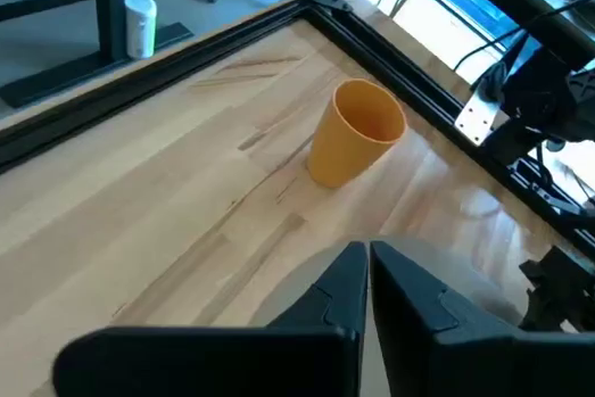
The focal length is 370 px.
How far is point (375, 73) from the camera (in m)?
0.555
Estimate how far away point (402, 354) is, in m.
0.074
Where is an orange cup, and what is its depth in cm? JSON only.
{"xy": [354, 133], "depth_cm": 32.7}
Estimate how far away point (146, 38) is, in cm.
131.0
